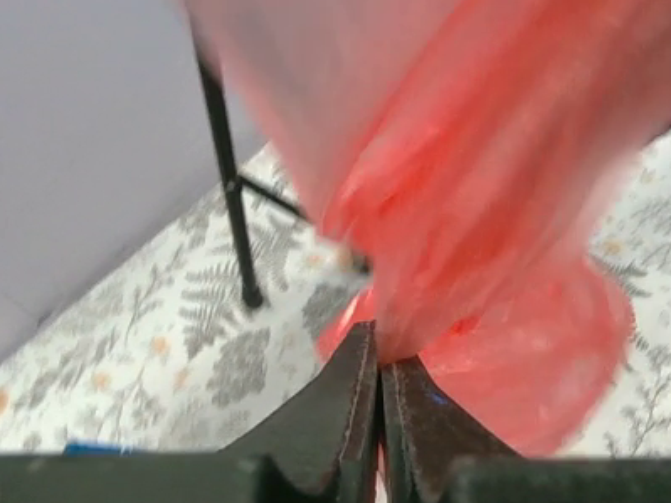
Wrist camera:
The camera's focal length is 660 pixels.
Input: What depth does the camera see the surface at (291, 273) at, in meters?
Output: approximately 0.60 meters
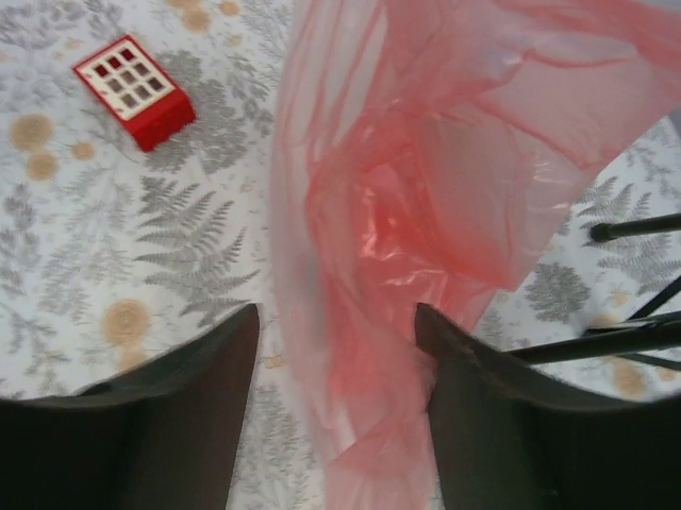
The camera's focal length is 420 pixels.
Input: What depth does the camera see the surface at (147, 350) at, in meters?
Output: approximately 0.35 meters
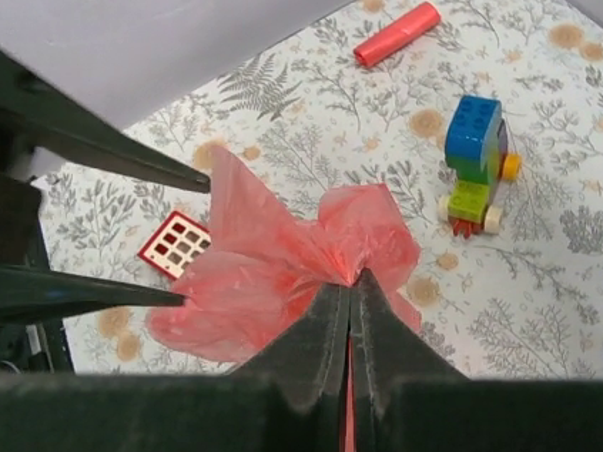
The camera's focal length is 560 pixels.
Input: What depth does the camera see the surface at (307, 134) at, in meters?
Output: approximately 0.67 meters
